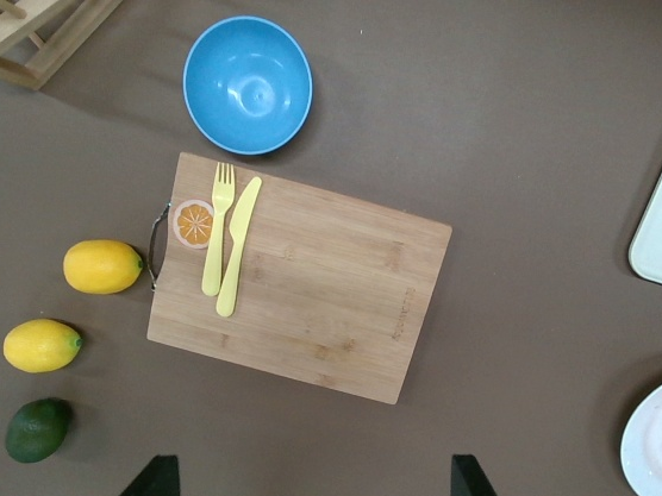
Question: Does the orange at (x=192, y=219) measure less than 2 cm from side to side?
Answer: no

